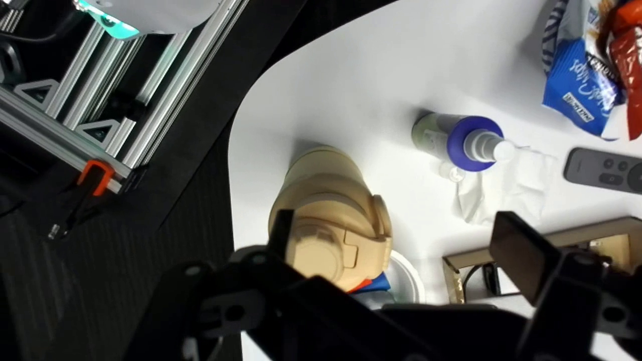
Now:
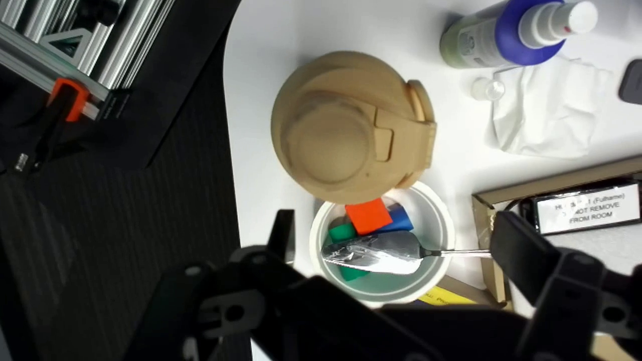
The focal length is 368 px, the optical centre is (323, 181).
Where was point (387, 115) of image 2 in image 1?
[353, 235]
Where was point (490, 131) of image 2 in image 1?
[455, 204]
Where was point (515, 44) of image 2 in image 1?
[461, 155]
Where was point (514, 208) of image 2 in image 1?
[478, 271]
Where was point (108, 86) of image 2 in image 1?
[131, 166]
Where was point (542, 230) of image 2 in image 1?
[502, 290]
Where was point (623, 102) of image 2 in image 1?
[568, 182]
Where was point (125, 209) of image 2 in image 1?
[124, 246]
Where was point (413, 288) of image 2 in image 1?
hidden
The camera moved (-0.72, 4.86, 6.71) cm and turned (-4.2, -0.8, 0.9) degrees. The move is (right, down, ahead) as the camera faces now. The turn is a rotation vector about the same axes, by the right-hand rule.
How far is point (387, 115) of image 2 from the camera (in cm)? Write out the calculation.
Match in image 1: (353, 235)
Lens distortion: small
Corrected for the turn = (353, 235) rotated by (4.2, 0.8, -0.9) degrees = (359, 207)
Disparity in y = 207 - 115 = 92 px
Pixels from centre = 207 - 181 = 26 px
Depth = (focal length * move down - pixels from centre * move ahead) / disparity = (368 * 4.86 - 26 * 6.71) / 92 = (1788.48 - 174.46) / 92 = 1614.02 / 92 = 17.5 cm
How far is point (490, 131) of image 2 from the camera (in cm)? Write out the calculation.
Match in image 1: (455, 204)
Lens distortion: small
Corrected for the turn = (455, 204) rotated by (4.2, 0.8, -0.9) degrees = (461, 175)
Disparity in y = 175 - 131 = 44 px
Pixels from centre = 175 - 181 = -6 px
Depth = (focal length * move down - pixels from centre * move ahead) / disparity = (368 * 4.86 - (-6) * 6.71) / 44 = (1788.48 - (-40.26)) / 44 = 1828.74 / 44 = 41.6 cm
